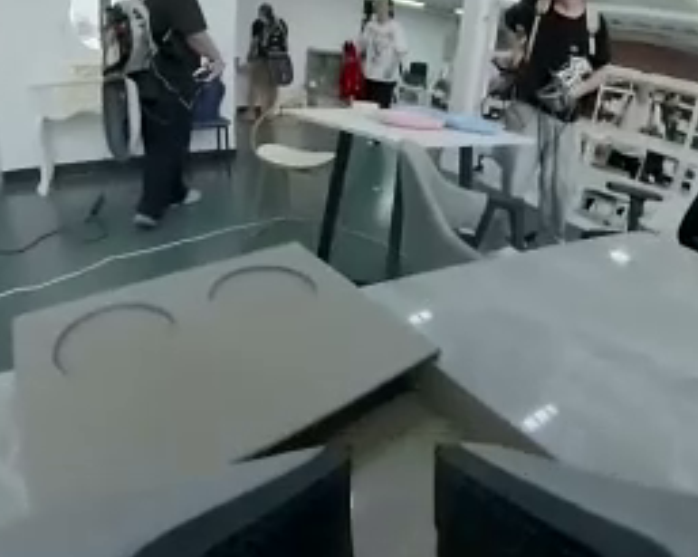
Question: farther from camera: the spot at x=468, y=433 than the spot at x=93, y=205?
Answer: No.

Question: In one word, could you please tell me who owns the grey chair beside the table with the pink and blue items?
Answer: Unknown

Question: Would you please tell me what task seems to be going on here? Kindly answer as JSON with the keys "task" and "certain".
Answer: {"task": "a gripper is positioned near a flat board with two curved marks, possibly to handle it", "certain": false}

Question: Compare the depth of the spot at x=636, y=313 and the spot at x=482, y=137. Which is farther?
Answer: Looks like the spot at x=482, y=137.

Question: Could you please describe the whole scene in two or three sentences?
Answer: This is a bright indoor room with white walls and a dark floor, where several people are standing or walking in the background. In the foreground, a flat greyish-beige board with two curved marks lies beside a shiny light-coloured tabletop, with dark gripper fingers at the bottom edge. Further back there are chairs, a light-topped table with pink and blue items on it, and white shelving on the right.

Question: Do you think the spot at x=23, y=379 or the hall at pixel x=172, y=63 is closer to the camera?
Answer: Should be the spot at x=23, y=379.

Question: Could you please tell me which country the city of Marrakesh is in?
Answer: Morocco

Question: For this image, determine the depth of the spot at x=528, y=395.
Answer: The camera is 0.290 metres from the spot at x=528, y=395.

